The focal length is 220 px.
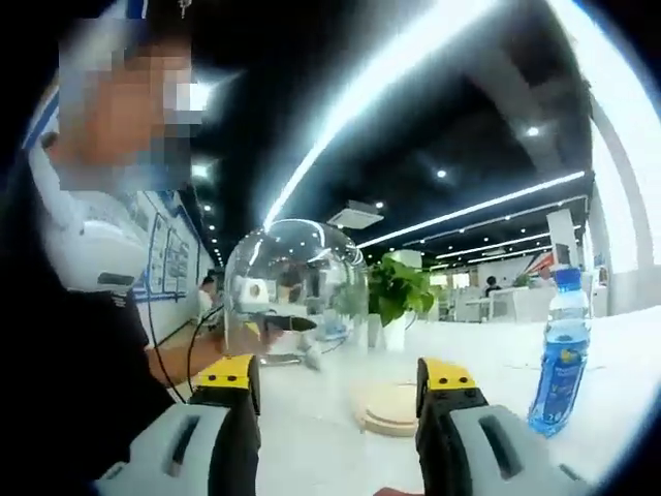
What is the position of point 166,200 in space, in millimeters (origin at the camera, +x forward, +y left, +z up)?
(2559, 2697, 835)

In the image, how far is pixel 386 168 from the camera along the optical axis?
3.107 metres

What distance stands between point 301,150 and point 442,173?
2169mm

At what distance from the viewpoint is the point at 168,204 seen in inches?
105.80

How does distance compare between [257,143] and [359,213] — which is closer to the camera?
[257,143]

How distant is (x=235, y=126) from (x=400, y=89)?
201.8cm

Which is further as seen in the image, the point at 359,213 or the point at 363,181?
the point at 359,213

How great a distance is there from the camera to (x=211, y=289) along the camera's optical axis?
124.95 inches

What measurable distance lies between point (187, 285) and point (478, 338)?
5.339 m

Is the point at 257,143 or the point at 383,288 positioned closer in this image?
the point at 383,288

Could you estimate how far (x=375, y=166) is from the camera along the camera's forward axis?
121.41 inches

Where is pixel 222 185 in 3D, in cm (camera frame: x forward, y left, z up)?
(337.9, 208.7, 123.2)

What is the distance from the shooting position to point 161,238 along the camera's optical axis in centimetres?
252.5

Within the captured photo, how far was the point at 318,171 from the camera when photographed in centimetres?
322.8

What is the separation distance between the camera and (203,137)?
7.481 ft

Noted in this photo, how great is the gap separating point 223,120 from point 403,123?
87.90 inches

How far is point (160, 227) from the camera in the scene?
2436mm
